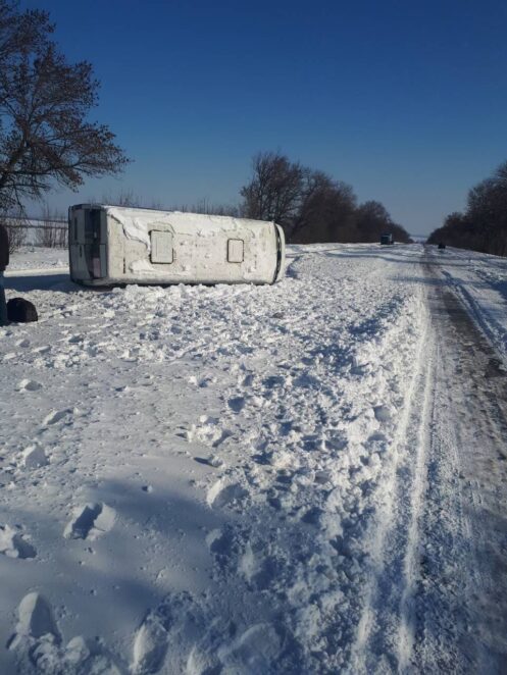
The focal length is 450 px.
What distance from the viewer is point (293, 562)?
2480 mm

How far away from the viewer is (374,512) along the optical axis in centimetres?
297

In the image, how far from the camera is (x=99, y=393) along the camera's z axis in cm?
450

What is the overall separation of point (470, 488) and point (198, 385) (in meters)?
2.82

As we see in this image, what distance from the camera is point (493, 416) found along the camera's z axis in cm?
467

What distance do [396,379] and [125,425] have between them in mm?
3365

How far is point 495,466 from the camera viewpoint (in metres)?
3.66

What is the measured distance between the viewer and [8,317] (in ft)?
24.5

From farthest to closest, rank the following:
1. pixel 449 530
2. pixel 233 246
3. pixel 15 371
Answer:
pixel 233 246 → pixel 15 371 → pixel 449 530

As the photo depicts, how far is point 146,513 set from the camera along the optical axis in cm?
275

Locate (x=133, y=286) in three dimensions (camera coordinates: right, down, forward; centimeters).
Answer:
(-271, -116, 1004)

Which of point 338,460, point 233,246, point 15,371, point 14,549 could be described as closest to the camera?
point 14,549

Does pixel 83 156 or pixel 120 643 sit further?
pixel 83 156

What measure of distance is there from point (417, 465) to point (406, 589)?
1368 millimetres

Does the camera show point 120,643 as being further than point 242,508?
No

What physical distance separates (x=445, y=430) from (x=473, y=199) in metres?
83.3

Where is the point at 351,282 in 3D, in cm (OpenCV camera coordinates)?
(344, -192, 1569)

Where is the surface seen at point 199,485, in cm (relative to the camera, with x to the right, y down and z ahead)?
(-37, 102, 308)

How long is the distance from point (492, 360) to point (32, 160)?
13161 mm

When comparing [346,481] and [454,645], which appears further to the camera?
[346,481]

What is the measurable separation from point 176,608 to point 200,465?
1.26 meters

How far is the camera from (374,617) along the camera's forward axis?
221cm

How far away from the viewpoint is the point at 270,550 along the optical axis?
2.56 metres
